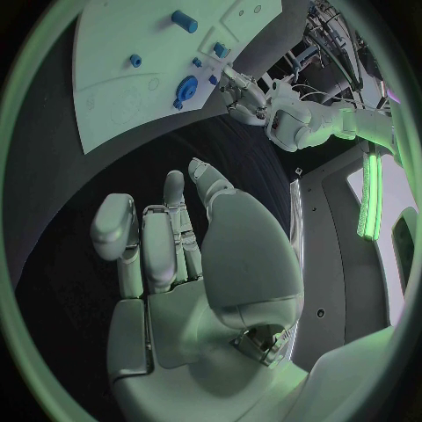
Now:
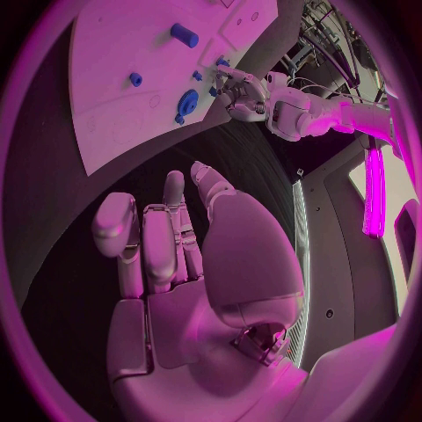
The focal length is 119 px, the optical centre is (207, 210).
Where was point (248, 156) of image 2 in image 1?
[247, 150]
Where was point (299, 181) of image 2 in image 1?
[297, 180]
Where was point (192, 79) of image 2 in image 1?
[192, 65]
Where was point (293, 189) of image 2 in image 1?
[290, 187]
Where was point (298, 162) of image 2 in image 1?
[296, 162]
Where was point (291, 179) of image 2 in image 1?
[289, 178]
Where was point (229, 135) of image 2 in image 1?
[229, 128]
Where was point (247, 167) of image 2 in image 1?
[245, 161]
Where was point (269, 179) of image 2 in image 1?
[267, 175]
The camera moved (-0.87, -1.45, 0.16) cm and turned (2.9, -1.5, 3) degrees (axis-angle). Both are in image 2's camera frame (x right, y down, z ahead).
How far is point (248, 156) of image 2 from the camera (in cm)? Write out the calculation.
In image 1: (247, 150)
Lens distortion: too large to triangulate
Depth by eye ≈ 145.0 cm
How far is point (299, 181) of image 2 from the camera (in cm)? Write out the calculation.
In image 1: (297, 180)
Lens distortion: too large to triangulate
Depth by eye ≈ 227.3 cm
